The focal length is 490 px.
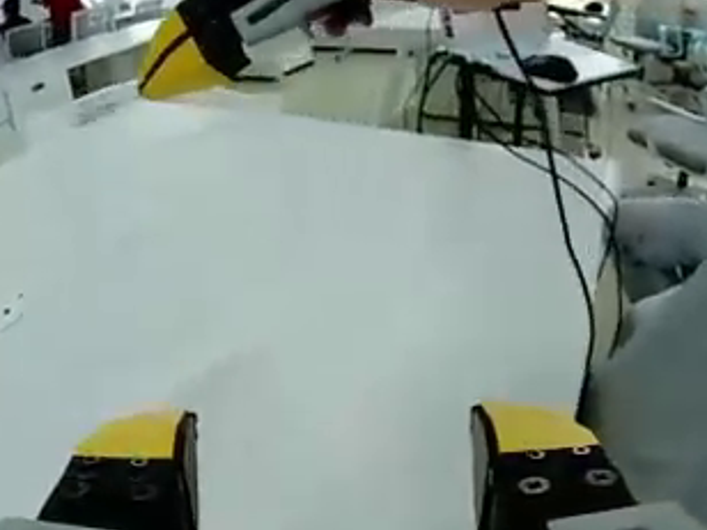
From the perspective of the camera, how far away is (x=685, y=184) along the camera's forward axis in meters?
1.663

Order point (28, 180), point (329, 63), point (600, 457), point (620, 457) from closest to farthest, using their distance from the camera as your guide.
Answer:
point (600, 457) < point (620, 457) < point (28, 180) < point (329, 63)

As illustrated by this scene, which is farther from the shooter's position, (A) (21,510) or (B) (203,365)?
(B) (203,365)

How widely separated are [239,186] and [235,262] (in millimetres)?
208

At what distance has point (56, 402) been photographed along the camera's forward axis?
0.389 m

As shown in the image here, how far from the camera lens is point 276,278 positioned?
549mm

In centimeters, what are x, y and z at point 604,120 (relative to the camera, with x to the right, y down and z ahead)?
(149.9, -79.6, 251.4)

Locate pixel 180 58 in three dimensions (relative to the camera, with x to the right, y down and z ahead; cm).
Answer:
(-9.0, -10.5, 22.4)

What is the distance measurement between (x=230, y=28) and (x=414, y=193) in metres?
0.506

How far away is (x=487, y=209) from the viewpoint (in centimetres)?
65.0

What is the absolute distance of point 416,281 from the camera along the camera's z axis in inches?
21.05

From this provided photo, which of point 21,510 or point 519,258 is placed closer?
point 21,510

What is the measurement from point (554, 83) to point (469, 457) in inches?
23.21

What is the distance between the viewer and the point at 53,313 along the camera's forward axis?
19.47 inches

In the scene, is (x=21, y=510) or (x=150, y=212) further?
(x=150, y=212)

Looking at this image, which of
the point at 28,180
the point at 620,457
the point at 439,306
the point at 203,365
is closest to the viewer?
the point at 620,457

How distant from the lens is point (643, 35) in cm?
313.9

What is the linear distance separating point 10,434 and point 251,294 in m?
0.299

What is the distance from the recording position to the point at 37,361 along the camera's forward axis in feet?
1.414

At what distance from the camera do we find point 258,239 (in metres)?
0.616

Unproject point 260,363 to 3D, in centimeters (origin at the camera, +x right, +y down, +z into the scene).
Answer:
(-8.5, 9.3, 44.2)

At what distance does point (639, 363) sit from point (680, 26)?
3.968 m

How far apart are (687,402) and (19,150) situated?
2733mm
